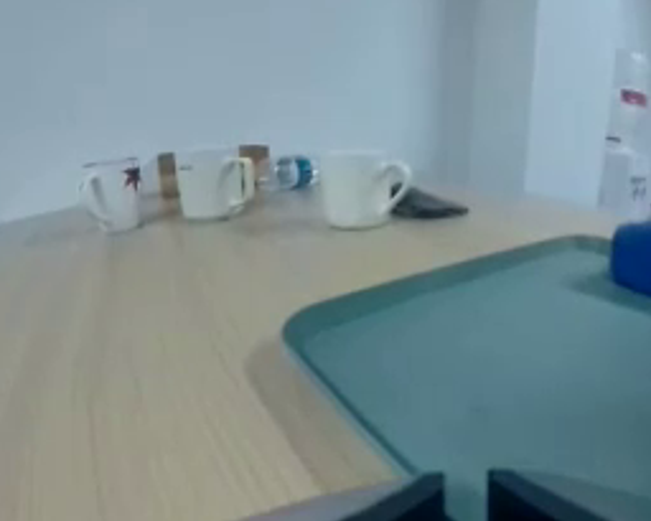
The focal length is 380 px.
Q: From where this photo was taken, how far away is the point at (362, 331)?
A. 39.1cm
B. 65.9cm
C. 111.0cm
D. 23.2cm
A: D
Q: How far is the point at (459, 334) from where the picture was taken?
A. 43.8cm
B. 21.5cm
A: B
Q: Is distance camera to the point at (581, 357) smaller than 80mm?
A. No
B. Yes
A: A
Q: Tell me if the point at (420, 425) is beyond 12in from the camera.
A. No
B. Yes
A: A
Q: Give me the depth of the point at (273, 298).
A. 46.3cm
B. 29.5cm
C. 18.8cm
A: B
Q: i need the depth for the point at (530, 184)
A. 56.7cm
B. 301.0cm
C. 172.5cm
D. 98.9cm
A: D
